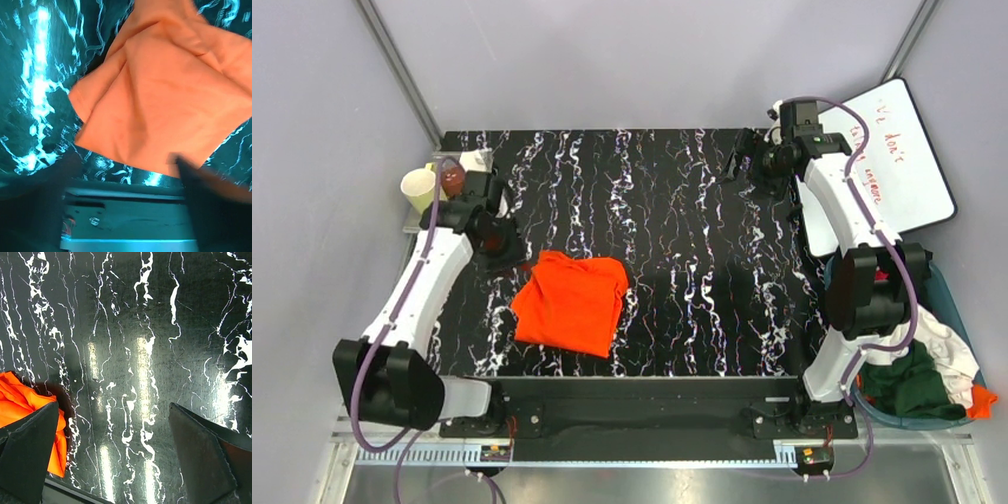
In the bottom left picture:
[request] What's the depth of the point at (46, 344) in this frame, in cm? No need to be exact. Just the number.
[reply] 40
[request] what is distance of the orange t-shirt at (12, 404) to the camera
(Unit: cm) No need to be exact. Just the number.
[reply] 45
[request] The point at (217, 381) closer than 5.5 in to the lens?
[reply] No
